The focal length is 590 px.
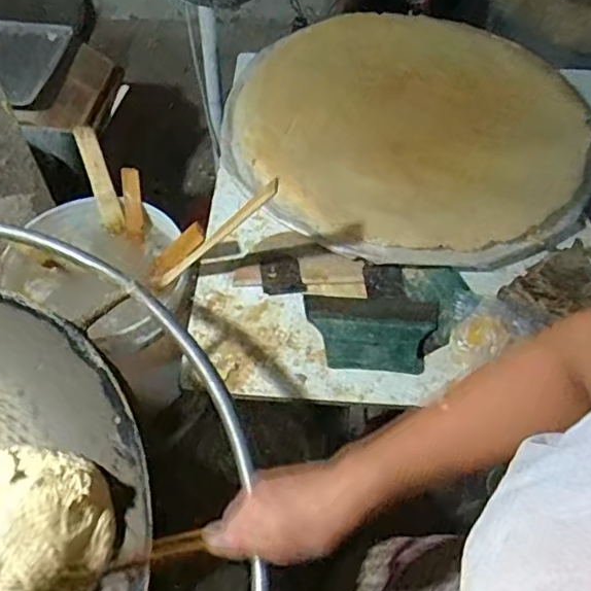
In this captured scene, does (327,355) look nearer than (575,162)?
Yes

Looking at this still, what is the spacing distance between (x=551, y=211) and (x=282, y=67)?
577 millimetres

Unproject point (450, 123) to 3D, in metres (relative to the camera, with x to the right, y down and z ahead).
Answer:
(0.278, -0.310, 1.034)

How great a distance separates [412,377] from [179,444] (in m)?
0.50

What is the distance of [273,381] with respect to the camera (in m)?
0.82

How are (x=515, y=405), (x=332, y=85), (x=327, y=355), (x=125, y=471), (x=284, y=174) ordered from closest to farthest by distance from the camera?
(x=515, y=405) → (x=125, y=471) → (x=327, y=355) → (x=284, y=174) → (x=332, y=85)

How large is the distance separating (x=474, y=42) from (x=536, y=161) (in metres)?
0.34

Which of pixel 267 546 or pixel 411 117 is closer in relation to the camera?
pixel 267 546

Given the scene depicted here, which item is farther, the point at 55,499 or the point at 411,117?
the point at 411,117

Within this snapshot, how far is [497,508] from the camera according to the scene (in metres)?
0.32

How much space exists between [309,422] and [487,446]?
2.525 feet

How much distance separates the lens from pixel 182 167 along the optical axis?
5.665 ft

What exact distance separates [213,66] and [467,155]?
66.3 centimetres

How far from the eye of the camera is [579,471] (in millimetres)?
297

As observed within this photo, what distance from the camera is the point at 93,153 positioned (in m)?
0.96

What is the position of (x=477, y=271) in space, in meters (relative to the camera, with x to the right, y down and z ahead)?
(0.289, -0.039, 0.928)

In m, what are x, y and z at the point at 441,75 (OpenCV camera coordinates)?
(0.282, -0.426, 1.110)

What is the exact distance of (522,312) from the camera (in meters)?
0.83

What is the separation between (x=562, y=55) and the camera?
74.36 inches

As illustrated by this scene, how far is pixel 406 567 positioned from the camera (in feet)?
2.27

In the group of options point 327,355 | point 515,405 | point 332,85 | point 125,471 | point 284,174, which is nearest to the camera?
point 515,405

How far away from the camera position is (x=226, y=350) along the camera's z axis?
843mm

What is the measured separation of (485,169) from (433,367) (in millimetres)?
372
